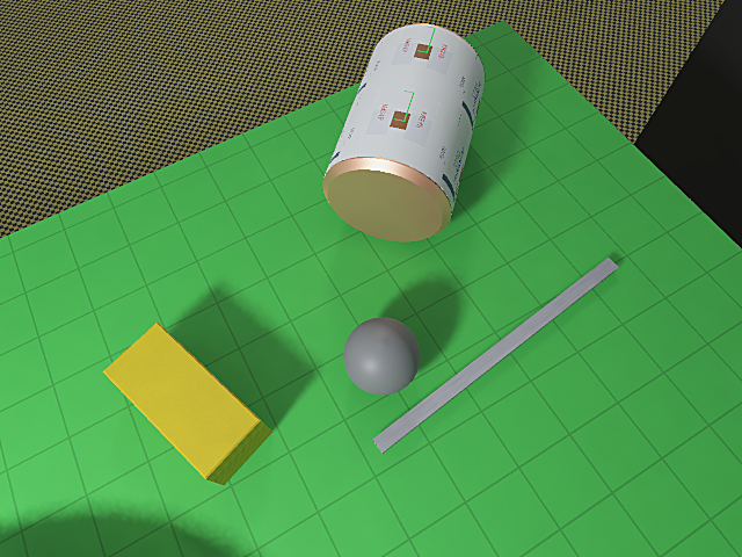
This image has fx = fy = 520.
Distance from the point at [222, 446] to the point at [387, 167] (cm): 15.4
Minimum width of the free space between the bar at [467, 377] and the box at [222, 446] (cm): 5.2
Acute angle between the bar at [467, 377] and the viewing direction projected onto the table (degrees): 56
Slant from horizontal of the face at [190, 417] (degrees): 0
